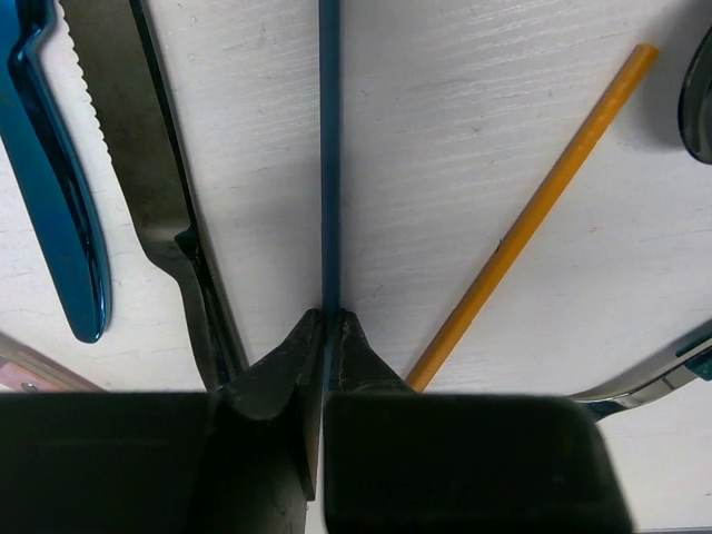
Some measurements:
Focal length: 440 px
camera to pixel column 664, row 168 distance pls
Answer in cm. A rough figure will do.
11 cm
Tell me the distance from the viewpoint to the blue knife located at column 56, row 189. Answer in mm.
120 mm
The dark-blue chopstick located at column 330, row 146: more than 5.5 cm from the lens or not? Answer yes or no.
yes
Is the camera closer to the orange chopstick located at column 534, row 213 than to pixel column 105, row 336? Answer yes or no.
yes
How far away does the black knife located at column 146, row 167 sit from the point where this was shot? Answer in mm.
116 mm
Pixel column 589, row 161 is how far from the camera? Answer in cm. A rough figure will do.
11 cm
